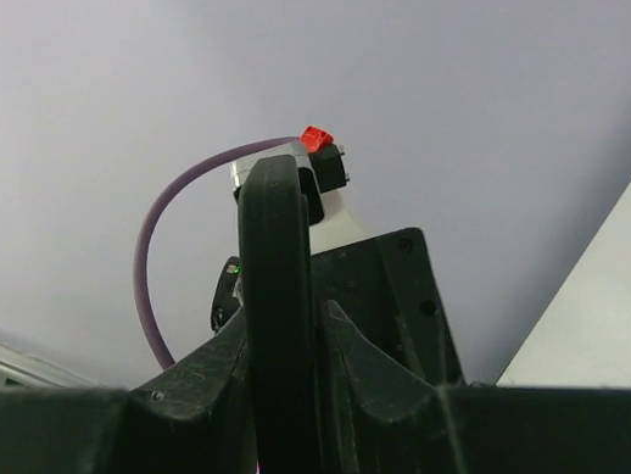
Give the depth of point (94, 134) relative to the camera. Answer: around 68.8 cm
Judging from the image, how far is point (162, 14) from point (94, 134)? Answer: around 19.6 cm
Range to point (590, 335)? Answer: around 60.4 cm
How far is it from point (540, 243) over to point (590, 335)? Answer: around 17.2 cm
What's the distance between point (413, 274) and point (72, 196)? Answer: around 64.3 cm
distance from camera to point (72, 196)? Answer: around 71.2 cm
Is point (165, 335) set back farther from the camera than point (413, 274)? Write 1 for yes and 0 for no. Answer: 1
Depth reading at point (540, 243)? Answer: around 73.1 cm
